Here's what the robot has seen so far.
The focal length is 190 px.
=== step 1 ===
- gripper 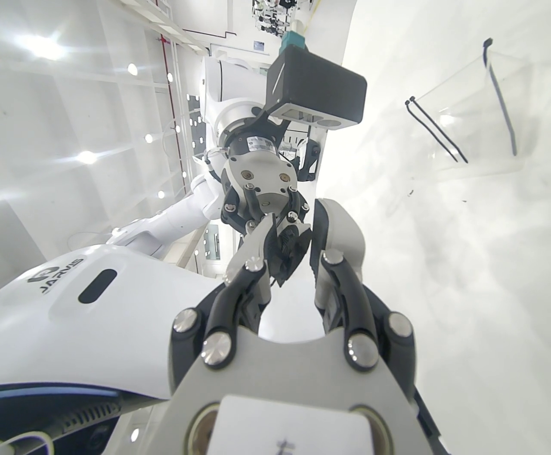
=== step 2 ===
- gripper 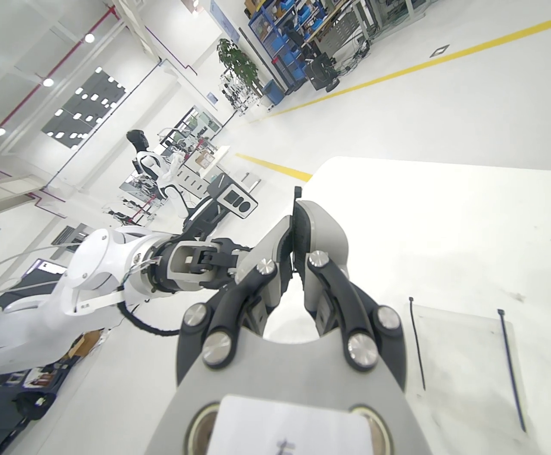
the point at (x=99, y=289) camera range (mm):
220
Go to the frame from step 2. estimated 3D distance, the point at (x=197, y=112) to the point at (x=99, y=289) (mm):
6566
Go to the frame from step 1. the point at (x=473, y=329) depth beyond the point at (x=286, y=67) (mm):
76
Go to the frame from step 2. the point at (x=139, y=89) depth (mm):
5019
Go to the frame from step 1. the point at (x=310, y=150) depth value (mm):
3086
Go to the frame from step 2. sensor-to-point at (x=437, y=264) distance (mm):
277
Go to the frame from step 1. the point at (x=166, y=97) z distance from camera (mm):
5749
